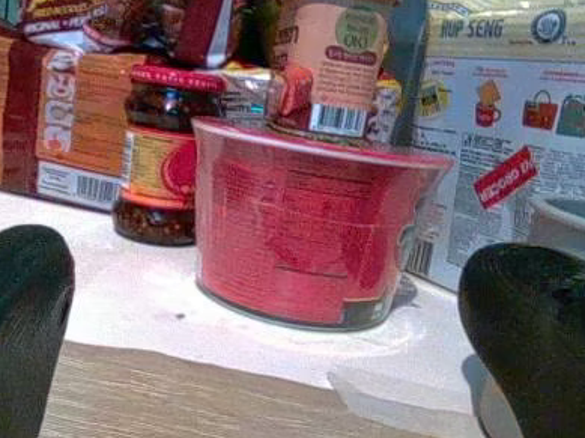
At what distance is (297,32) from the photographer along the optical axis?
0.988 feet

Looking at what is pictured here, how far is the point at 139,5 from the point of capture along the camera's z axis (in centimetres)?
38.6

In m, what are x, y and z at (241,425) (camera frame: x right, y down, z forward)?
(-0.015, 0.062, 0.182)

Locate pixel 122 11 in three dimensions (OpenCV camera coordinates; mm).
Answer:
(-111, -136, 388)

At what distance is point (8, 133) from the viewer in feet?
1.333

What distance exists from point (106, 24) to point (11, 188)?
134 millimetres

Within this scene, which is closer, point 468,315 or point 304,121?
point 468,315

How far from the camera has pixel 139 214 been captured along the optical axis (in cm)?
35.7

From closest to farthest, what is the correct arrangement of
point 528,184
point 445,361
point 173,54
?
1. point 445,361
2. point 528,184
3. point 173,54

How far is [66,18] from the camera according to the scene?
395 millimetres

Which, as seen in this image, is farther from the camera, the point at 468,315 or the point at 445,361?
the point at 445,361

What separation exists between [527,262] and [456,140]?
0.913 ft

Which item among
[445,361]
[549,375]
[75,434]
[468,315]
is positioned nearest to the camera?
[549,375]

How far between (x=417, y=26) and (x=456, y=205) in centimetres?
14.2

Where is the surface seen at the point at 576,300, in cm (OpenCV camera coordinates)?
(3.5, 1.0, 8.0)

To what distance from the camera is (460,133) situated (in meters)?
0.354

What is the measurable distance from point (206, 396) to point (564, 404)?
0.440 feet

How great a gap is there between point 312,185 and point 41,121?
0.239 metres

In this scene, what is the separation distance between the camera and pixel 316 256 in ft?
0.863

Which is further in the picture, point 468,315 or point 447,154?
point 447,154

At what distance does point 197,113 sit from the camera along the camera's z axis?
35.3cm

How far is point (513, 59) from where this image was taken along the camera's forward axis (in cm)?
32.2

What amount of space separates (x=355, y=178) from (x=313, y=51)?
0.080m
